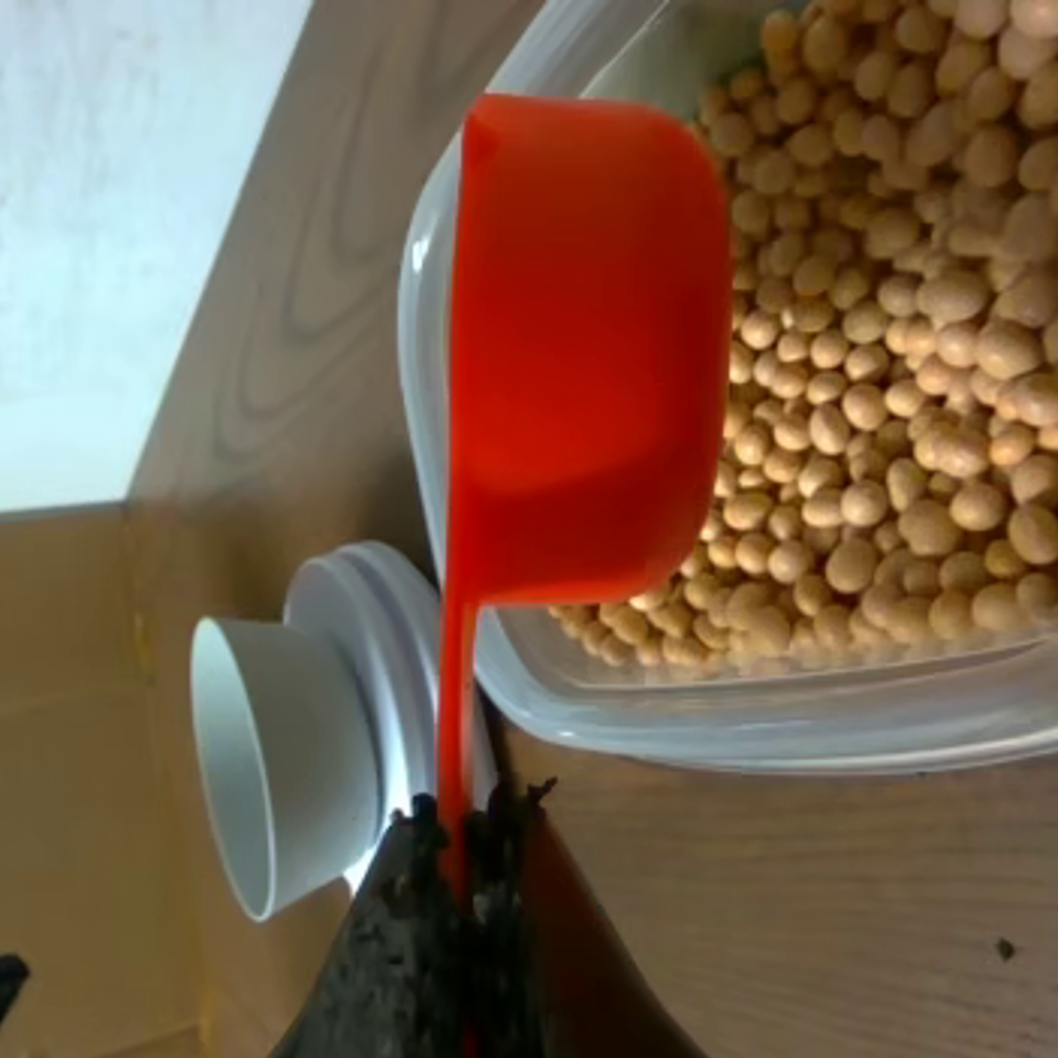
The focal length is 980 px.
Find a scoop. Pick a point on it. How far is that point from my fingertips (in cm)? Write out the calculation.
Where the fingertips would meet: pixel (440, 896), depth ≈ 9.5 cm
Scoop: pixel (589, 257), depth ≈ 10.0 cm
Forward = object depth - fingertip depth = 10.0 - 9.5 = 0.5 cm
Right of the fingertips ≈ 1.5 cm
Down from the fingertips ≈ -6.3 cm
Total distance = sqrt(forward^2 + right^2 + down^2) = sqrt(0.5^2 + 1.5^2 + (-6.3)^2) = 6.5 cm
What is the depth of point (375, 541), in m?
0.41
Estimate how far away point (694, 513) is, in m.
0.11
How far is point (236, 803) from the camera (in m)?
0.43
